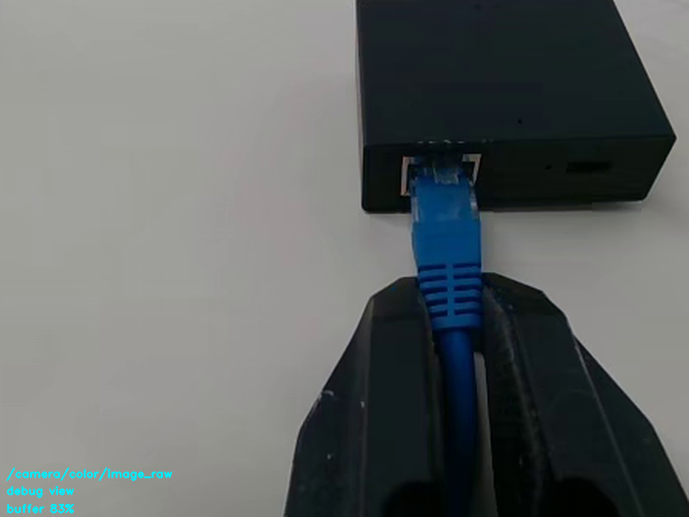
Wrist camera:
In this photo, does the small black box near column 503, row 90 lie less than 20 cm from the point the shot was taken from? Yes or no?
yes
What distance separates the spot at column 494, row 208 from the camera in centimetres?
about 12.5 cm
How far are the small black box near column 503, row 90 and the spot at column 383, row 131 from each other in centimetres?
about 2.6 cm
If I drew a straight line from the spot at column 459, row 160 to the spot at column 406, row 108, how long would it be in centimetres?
about 1.4 cm
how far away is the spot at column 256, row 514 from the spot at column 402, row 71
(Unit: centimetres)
about 8.3 cm
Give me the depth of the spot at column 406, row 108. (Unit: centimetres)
about 11.3 cm
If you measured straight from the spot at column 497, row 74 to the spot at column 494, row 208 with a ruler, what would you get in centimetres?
about 2.7 cm
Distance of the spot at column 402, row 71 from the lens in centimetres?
about 11.8 cm
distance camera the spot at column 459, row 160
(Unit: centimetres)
about 11.2 cm
